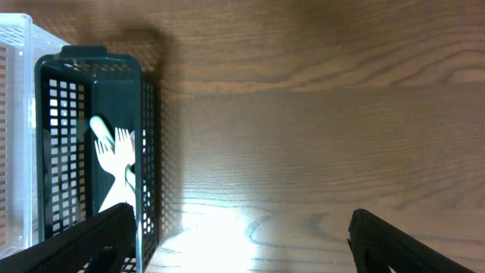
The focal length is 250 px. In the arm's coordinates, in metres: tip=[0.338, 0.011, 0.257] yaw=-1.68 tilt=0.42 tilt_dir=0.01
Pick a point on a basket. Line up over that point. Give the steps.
Basket: at (92, 83)
Going straight down, the gripper lands at: (250, 156)
Offset right in the picture ≈ -0.237 m
Offset up in the picture ≈ 0.109 m
Picture right, in the arm's axes = (cos(yaw), sin(yaw)) = (cos(-1.68), sin(-1.68)) = (-0.109, -0.994)
Picture up, in the arm's axes = (-sin(yaw), cos(yaw)) = (0.994, -0.109)
Move = offset right * picture right + offset up * picture up = -0.237 * (-0.109, -0.994) + 0.109 * (0.994, -0.109) = (0.134, 0.224) m
New position = tip + move = (0.338, 0.011) + (0.134, 0.224) = (0.472, 0.235) m
Length of the move = sqrt(0.134^2 + 0.224^2) = 0.261 m
Lined up to begin with (within 0.02 m)? 0.261 >= 0.02, so no
